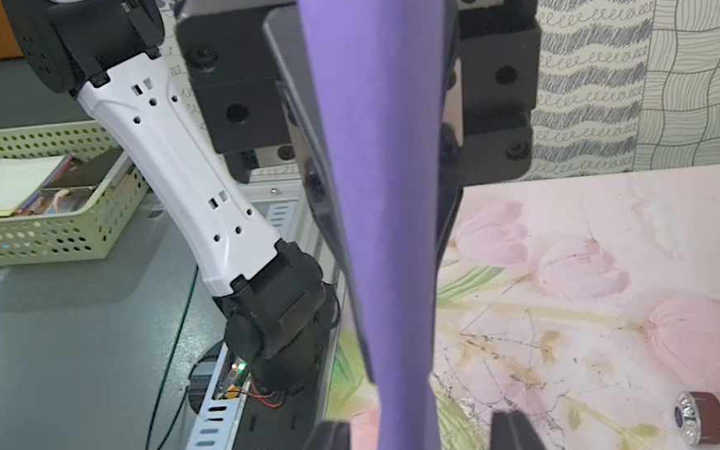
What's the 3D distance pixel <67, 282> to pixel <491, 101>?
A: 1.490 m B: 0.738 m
B
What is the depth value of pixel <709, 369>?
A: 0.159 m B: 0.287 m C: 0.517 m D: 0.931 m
C
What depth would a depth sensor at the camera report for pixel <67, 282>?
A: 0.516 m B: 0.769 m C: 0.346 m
B
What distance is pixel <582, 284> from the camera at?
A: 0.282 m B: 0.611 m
B
